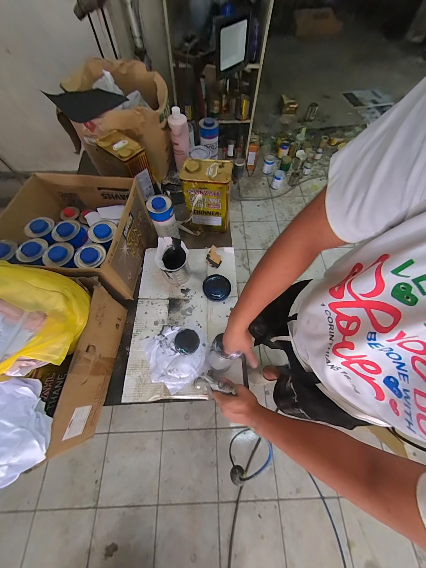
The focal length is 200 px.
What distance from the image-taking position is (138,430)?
1.088 metres

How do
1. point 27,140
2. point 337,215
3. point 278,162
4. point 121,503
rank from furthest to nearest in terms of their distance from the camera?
point 278,162, point 27,140, point 121,503, point 337,215

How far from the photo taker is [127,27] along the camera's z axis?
3.194ft

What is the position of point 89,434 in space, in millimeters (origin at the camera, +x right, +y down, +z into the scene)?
(-314, 382, 503)

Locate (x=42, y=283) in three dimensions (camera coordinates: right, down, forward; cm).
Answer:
(-32.2, 0.0, 37.3)

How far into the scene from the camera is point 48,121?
1.436 meters

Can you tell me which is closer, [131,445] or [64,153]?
[131,445]

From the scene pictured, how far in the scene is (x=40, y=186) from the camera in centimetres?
70.2

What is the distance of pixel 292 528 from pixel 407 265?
4.567ft

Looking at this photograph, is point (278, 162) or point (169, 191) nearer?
point (169, 191)

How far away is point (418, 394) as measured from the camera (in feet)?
0.686

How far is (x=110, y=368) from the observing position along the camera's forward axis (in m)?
0.588

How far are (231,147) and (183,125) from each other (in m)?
1.219

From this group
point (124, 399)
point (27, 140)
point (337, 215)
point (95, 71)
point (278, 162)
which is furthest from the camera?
point (278, 162)

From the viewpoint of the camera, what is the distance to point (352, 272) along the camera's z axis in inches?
11.41

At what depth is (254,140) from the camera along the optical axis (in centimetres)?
195.7

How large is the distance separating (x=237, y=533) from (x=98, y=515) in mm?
661

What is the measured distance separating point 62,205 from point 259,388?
132.8 cm

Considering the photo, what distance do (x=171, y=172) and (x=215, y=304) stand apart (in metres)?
0.717

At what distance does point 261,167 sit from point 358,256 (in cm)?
214.4

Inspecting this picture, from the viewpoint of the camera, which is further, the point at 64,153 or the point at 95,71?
the point at 64,153

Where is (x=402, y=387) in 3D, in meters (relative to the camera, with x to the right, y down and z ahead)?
(0.229, 0.125, 0.239)

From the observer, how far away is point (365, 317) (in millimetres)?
257
